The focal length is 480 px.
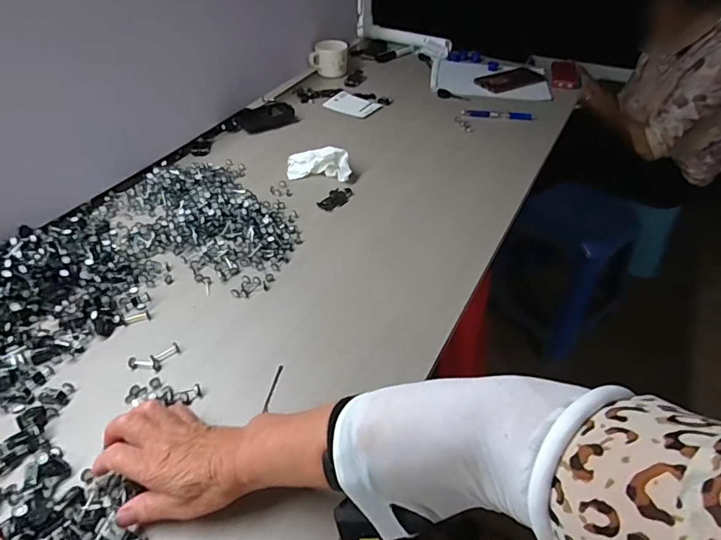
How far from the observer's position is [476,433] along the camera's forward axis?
27.5cm

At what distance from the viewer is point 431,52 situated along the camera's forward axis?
1.194 m

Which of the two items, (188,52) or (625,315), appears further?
(625,315)

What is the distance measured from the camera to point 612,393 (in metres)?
0.245

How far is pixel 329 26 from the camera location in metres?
1.283

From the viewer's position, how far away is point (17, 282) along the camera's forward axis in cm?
55.4

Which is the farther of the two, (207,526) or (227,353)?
(227,353)

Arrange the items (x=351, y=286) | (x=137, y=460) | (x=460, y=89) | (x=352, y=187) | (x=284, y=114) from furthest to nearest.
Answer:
(x=460, y=89) > (x=284, y=114) > (x=352, y=187) > (x=351, y=286) > (x=137, y=460)

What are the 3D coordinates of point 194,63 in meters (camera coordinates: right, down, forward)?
(-0.443, -0.552, 1.271)

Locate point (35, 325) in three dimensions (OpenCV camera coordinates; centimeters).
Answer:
(-36.3, 6.2, 53.2)

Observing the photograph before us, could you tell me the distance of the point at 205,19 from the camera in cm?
124.8

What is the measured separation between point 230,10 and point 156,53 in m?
0.227

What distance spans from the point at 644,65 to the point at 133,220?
1.430 m

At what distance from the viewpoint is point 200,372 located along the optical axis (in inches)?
19.86

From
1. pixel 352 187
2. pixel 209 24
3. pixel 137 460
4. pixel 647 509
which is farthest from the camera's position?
pixel 209 24

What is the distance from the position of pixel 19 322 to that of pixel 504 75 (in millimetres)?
1031

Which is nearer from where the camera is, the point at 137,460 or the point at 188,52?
the point at 137,460

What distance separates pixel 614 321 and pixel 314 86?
1.128 metres

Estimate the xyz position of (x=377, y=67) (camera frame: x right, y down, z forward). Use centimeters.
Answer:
(4.1, -48.0, 112.8)

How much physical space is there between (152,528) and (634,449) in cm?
37.0

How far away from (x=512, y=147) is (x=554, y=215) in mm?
556

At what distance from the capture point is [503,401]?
0.272 m

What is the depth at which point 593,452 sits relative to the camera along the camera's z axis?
0.218 metres
